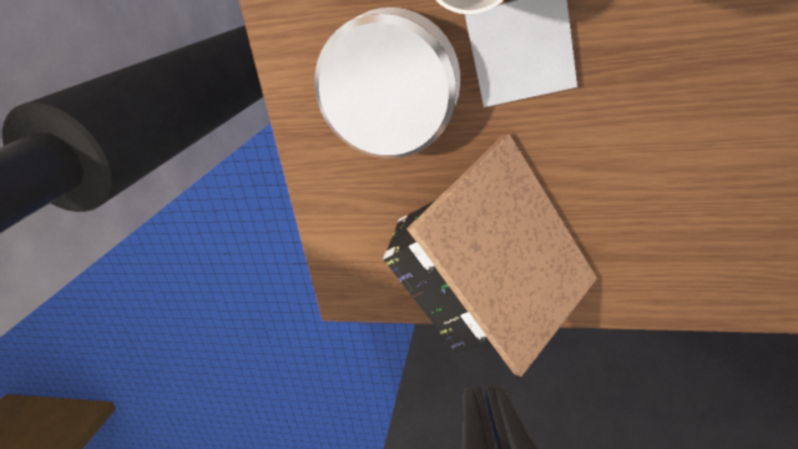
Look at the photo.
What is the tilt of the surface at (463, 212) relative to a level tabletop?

Approx. 49°

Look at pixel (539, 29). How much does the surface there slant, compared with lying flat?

Approx. 0°

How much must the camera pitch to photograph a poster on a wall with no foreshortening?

Approx. 58°

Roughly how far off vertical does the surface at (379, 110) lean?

Approx. 90°

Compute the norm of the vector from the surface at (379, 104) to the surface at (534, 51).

Approx. 95mm

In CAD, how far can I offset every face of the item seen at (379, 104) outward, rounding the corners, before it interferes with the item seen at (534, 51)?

Approx. 10mm

